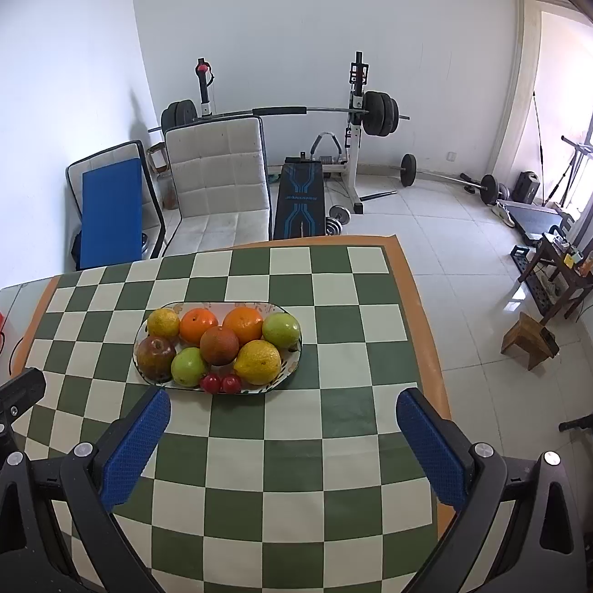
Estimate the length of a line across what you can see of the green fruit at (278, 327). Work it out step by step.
Actual size ≈ 5.5 cm
Edge pixels: (265, 319), (298, 340)
Size in pixels = √((298 − 265)² + (340 − 319)²) = 39 px
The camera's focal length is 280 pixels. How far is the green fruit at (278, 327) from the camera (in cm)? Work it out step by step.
Distance from the camera = focal length × actual size / size in pixels = 280 × 5.5 / 39 = 39.5 cm
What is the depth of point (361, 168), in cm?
213.1
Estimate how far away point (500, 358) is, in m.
1.125
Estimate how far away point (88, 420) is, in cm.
36.8
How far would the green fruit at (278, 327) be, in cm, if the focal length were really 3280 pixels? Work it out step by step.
Distance from the camera = focal length × actual size / size in pixels = 3280 × 5.5 / 39 = 462.6 cm
